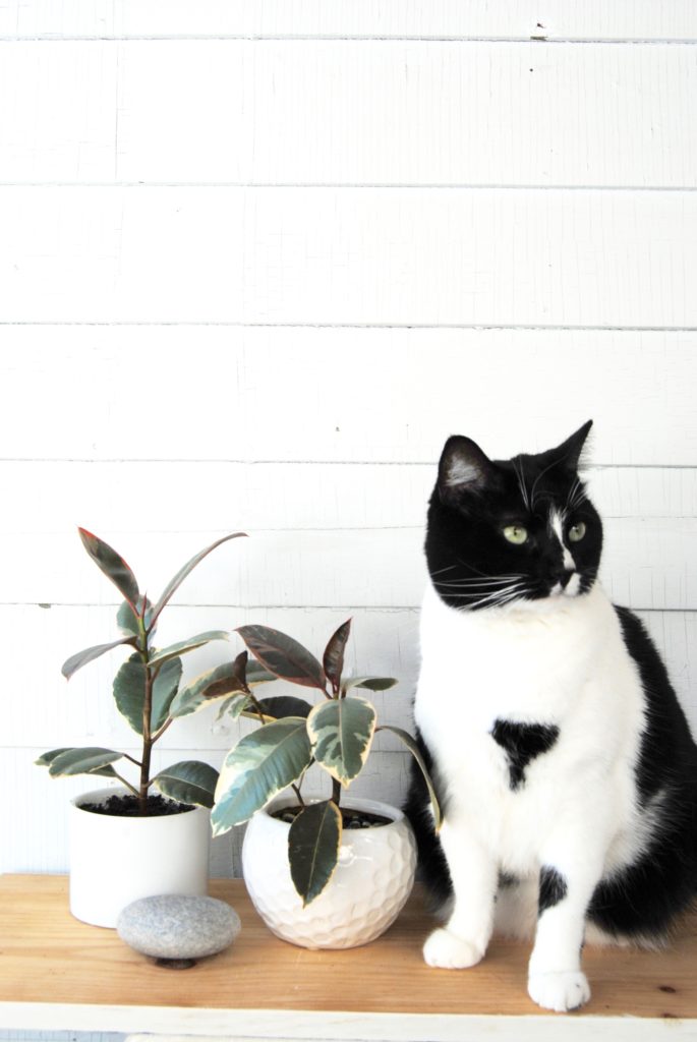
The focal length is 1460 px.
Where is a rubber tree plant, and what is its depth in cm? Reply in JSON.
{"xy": [302, 748], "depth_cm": 96.4}
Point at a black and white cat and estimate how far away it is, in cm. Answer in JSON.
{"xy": [543, 732], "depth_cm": 95.1}
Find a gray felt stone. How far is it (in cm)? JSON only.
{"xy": [178, 925], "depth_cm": 94.6}
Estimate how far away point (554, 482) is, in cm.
98.1
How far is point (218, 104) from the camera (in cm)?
116.8
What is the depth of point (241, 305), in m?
1.164
